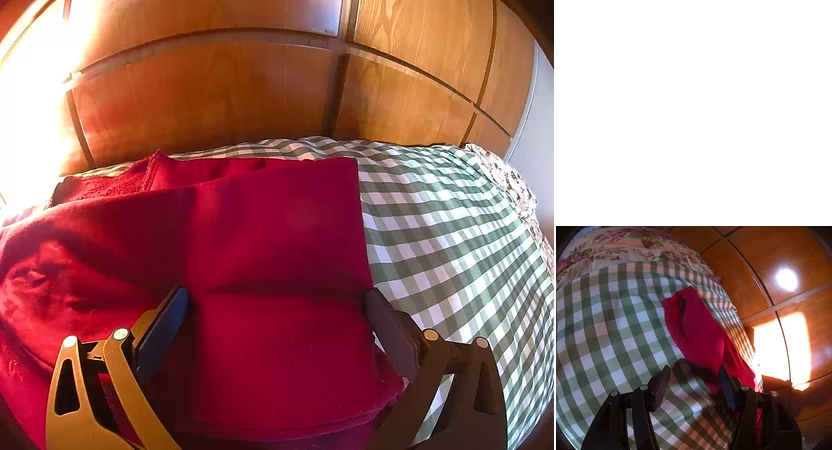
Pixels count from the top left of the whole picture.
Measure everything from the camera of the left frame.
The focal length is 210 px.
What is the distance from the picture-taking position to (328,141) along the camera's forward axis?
0.890 feet

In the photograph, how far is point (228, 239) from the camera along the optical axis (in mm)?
122

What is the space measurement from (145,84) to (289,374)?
0.341 m

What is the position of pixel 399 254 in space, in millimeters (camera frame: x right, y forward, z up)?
(101, 154, -19)

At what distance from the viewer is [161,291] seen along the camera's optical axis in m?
0.116

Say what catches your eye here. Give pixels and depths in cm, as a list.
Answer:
- red fleece garment [270,242]: 11.8 cm
- green-and-white checked cloth [450,236]: 17.6 cm

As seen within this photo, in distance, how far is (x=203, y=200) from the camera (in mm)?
132

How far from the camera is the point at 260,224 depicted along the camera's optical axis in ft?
0.403

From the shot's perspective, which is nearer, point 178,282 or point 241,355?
point 241,355

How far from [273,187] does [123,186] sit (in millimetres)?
154

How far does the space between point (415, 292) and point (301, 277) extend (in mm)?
96

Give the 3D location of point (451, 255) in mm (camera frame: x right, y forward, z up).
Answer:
(177, 160, -24)

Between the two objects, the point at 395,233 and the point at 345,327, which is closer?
the point at 345,327

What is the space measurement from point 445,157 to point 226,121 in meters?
0.397

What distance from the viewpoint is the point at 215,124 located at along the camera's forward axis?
270 mm

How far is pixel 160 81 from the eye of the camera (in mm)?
198

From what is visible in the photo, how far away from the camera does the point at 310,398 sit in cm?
8.2

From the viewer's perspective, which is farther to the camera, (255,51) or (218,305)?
(255,51)
